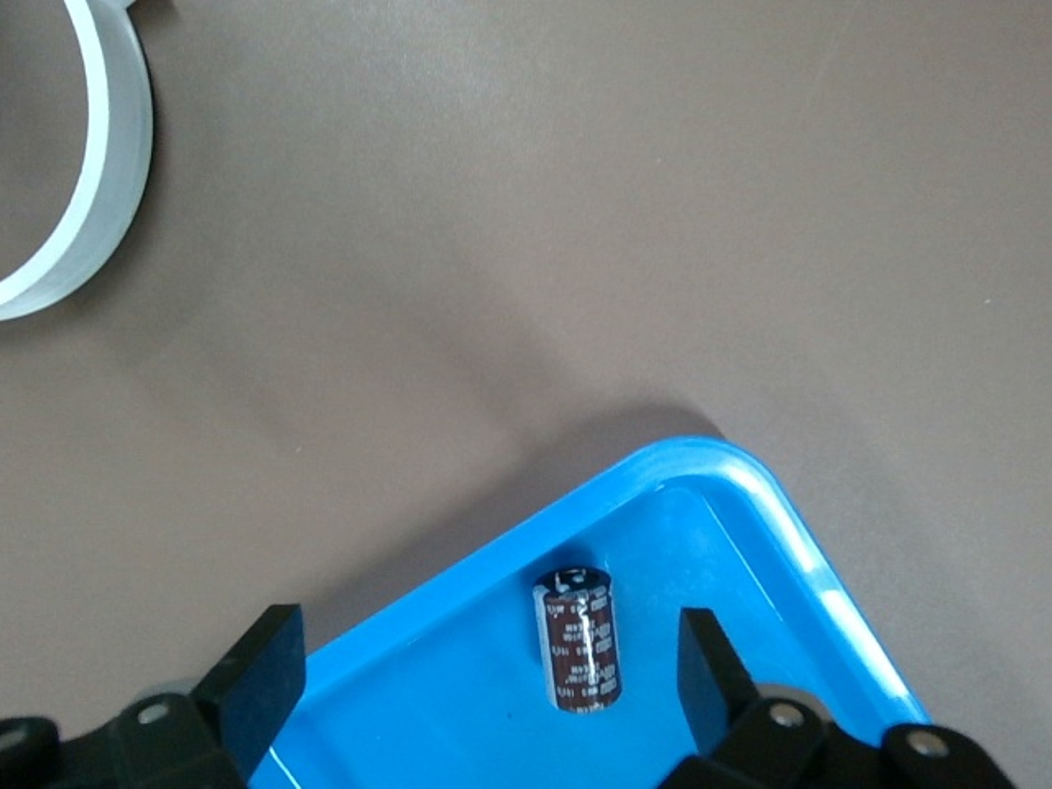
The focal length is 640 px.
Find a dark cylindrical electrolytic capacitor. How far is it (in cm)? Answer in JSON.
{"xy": [571, 599], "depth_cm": 22.9}
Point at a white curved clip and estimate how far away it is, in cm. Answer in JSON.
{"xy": [89, 230], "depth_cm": 23.2}
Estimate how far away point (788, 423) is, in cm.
24.6
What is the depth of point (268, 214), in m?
0.247
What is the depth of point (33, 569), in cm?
27.2
